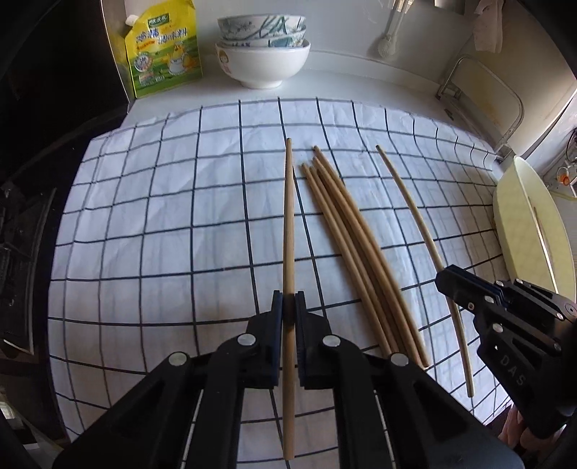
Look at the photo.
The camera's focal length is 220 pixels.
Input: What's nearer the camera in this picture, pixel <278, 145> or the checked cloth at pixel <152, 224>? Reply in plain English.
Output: Between pixel <278, 145> and the checked cloth at pixel <152, 224>, the lens is nearest to the checked cloth at pixel <152, 224>.
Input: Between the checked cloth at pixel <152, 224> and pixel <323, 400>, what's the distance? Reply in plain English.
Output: The segment joining the checked cloth at pixel <152, 224> and pixel <323, 400> has a length of 201 mm.
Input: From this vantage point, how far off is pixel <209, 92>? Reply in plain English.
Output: The image puts pixel <209, 92> at a depth of 268 mm.
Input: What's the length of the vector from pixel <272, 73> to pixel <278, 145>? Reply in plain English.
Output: The distance of pixel <272, 73> from pixel <278, 145> is about 128 mm.
